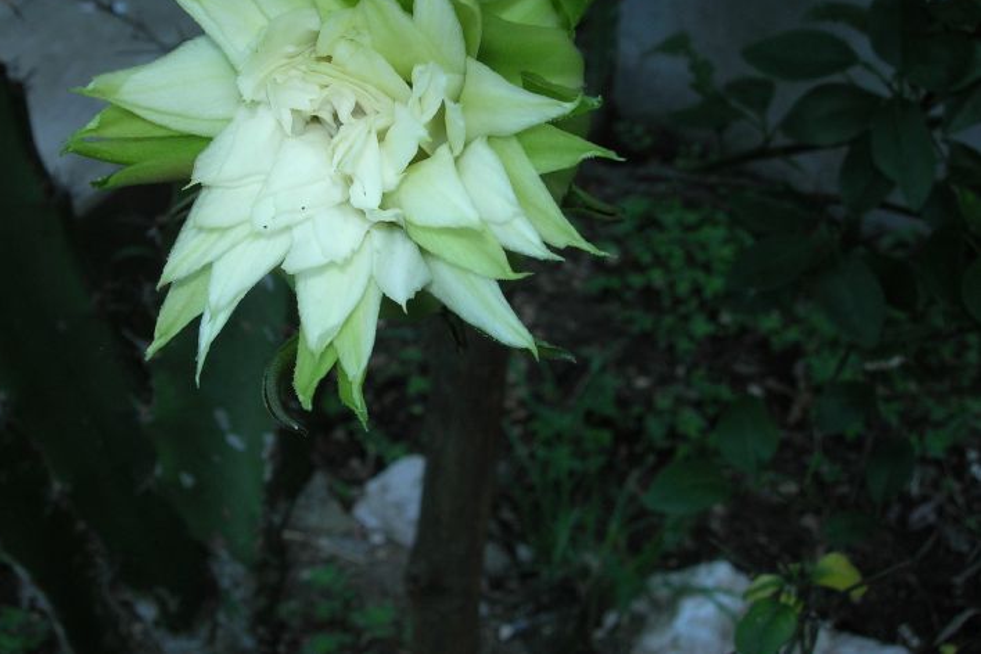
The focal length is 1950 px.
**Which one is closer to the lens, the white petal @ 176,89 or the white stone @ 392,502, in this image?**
The white petal

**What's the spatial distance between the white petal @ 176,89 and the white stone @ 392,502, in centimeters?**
~63.4cm

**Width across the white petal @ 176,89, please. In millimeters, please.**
~20mm

